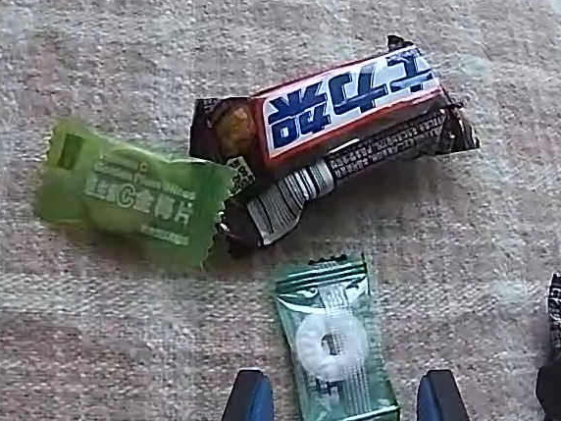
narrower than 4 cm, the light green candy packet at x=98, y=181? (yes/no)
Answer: yes
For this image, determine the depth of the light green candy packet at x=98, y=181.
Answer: It's roughly 13.6 cm from the lens.
